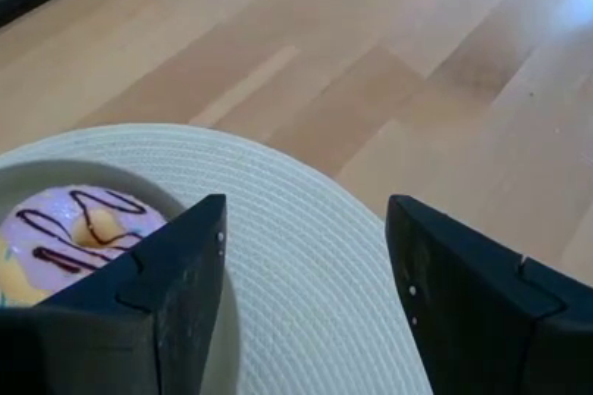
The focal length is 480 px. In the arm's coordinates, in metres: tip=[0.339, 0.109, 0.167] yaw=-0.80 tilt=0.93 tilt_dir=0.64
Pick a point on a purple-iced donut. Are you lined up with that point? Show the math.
Purple-iced donut: at (77, 225)
Spot straight below the gripper: (219, 342)
Gap right in the image: about -0.073 m
Gap up in the image: about 0.041 m
Image right, in the arm's axes = (cos(yaw), sin(yaw)) = (cos(-0.80), sin(-0.80)) = (0.697, -0.717)
Image up, in the arm's axes = (-sin(yaw), cos(yaw)) = (0.717, 0.697)
Move = gap right * image right + gap up * image up = -0.073 * (0.697, -0.717) + 0.041 * (0.717, 0.697) = (-0.021, 0.081) m
Goal = tip + move = (0.339, 0.109) + (-0.021, 0.081) = (0.318, 0.190) m
Distance to move = sqrt((-0.021)^2 + 0.081^2) = 0.084 m
Lined up (within 0.02 m)? 0.084 >= 0.02, so no
